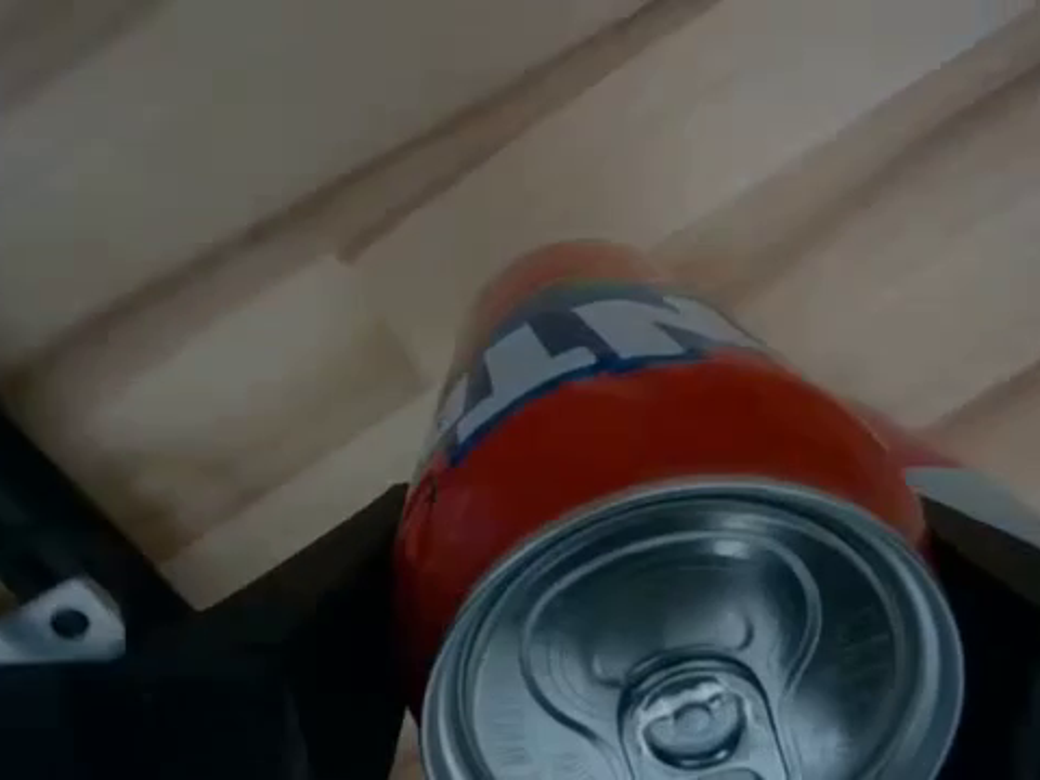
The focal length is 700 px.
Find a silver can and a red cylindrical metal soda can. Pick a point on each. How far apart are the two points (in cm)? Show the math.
Silver can: pixel (711, 635), depth ≈ 7.0 cm
Red cylindrical metal soda can: pixel (661, 570), depth ≈ 6.8 cm
Gap in the image plane ≈ 0.9 cm
Depth gap = 7.0 - 6.8 = 0.2 cm
Straight-line distance = sqrt(gap in the image plane^2 + depth gap^2) = sqrt(0.9^2 + 0.2^2) = 0.9 cm
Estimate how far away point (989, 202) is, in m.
0.206
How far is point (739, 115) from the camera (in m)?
0.192
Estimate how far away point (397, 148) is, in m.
0.185
